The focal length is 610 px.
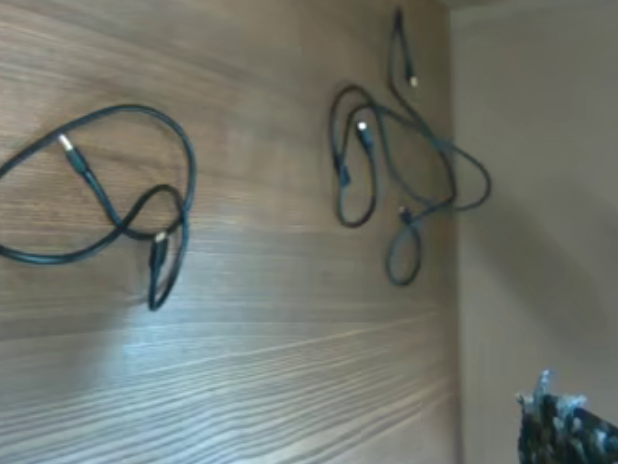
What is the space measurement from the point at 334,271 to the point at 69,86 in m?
0.391

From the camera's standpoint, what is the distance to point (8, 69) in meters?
0.394

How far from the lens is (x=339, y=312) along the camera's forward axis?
73.2cm

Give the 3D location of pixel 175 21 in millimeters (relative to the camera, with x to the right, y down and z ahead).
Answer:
(-120, -189, 525)

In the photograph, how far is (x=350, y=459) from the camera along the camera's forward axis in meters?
0.745

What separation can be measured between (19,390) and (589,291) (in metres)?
0.795

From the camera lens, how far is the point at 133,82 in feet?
1.587

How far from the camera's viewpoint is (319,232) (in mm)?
703

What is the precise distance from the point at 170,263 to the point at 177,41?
19.8cm

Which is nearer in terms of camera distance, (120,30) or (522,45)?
(120,30)

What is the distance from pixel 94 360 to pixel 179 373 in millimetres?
91

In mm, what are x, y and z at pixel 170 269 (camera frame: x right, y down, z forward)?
(-121, 32, 515)

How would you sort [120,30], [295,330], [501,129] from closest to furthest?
[120,30] → [295,330] → [501,129]

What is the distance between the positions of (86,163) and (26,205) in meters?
0.060

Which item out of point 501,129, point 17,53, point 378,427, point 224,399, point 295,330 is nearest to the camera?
point 17,53

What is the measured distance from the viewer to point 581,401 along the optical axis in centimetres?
92.4

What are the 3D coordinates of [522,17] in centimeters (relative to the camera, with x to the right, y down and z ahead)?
(33.5, -34.0, 98.1)

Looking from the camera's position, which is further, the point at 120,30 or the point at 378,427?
the point at 378,427

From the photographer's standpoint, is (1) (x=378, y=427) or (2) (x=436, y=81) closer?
(1) (x=378, y=427)

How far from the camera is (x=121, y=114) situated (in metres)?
0.474

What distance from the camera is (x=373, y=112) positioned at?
32.14 inches

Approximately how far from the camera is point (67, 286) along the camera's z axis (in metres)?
0.431

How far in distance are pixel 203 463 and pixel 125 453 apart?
0.092 m
